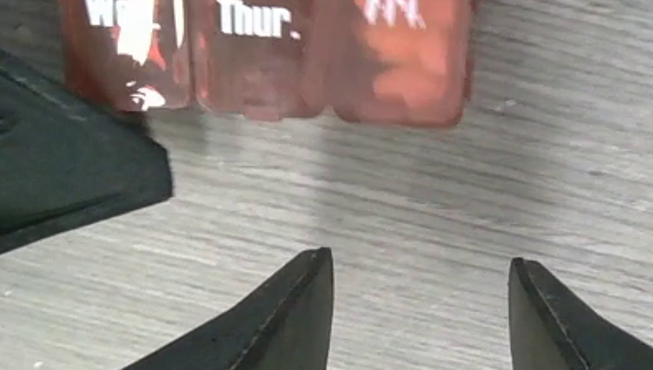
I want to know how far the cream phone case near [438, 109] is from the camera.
no cream phone case in view
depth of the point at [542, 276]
12.8 centimeters
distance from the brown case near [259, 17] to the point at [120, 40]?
3.0 centimeters
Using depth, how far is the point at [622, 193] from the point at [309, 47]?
8.3 centimeters
